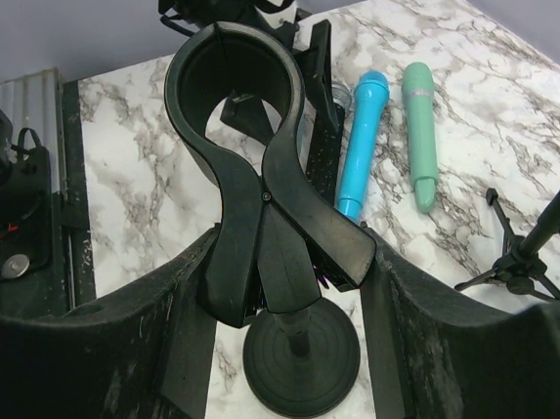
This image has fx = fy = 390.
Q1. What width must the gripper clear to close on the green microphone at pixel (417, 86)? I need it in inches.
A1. About 1.2 in across.

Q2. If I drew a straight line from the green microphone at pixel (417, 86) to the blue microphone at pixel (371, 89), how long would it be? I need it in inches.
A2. It comes to 2.5 in.

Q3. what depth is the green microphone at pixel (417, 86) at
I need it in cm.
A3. About 51.7 cm from the camera.

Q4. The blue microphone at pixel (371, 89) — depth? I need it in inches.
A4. Close to 20.2 in.

